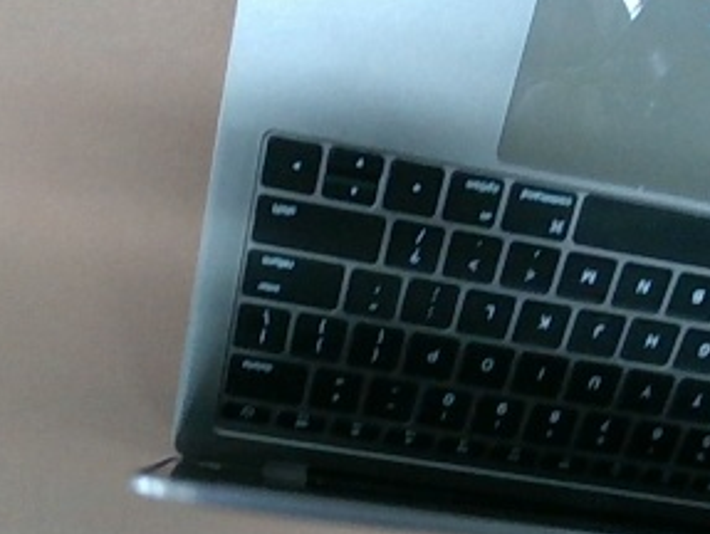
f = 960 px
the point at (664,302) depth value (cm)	31.9
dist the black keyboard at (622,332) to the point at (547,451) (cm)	5.0
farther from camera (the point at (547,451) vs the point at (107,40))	point at (547,451)
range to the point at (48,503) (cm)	33.6
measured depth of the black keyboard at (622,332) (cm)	32.1
